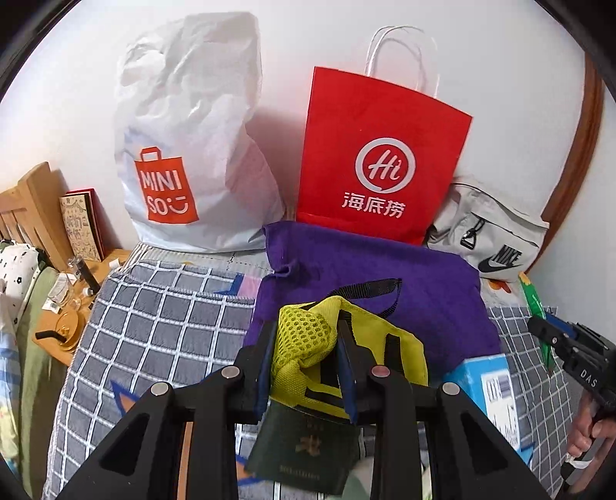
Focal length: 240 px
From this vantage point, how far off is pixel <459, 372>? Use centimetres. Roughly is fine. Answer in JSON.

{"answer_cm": 21}

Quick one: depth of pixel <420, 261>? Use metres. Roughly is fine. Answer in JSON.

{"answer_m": 0.38}

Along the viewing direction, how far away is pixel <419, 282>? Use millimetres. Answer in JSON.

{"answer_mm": 359}

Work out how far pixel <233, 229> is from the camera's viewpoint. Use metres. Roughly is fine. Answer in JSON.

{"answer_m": 0.31}

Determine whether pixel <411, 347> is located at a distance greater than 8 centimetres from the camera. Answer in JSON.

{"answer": true}

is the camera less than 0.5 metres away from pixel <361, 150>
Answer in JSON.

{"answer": true}

